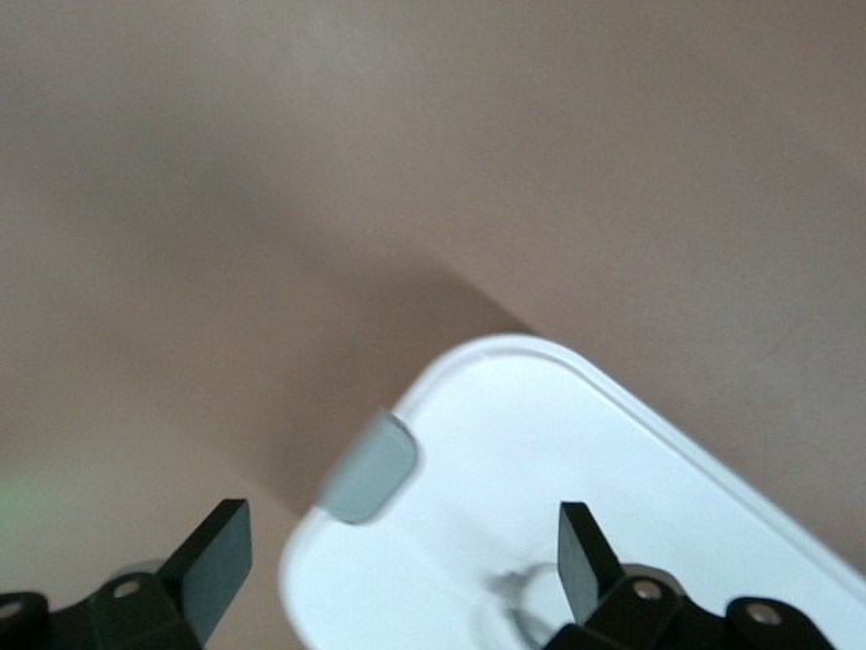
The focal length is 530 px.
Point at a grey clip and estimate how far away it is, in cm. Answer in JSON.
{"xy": [368, 466], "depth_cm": 27.3}
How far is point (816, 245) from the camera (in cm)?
38.6
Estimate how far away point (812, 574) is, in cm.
26.6
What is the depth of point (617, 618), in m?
0.095
